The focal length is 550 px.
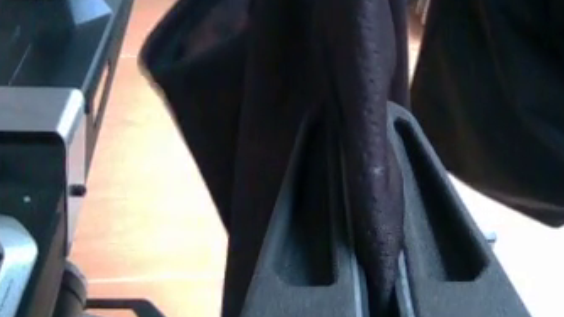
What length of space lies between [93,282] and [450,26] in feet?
3.35

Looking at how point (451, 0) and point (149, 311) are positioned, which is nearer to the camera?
point (451, 0)

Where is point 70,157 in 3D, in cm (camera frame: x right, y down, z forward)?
(-16.6, -0.1, 43.4)

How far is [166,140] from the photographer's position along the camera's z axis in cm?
151.2

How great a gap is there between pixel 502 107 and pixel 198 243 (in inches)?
36.53

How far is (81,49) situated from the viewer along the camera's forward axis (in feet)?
1.60

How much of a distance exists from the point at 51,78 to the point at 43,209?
118 mm

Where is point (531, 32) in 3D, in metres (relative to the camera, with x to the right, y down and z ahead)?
(0.218, -0.110, 0.462)

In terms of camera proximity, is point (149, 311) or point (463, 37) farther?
point (149, 311)

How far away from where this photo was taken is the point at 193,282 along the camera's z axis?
124.7 cm

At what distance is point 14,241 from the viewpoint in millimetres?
387

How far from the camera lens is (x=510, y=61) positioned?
47.9cm

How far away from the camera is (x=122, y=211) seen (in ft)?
4.50

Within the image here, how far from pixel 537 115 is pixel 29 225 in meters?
0.43

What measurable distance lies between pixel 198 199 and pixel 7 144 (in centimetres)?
96.4

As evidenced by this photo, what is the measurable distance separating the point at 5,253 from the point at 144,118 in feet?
4.01

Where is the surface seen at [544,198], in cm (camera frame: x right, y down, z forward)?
(26.2, 4.0, 53.2)

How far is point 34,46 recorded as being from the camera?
488mm

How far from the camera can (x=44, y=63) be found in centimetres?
47.6

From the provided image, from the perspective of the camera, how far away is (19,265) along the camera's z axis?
1.241 feet
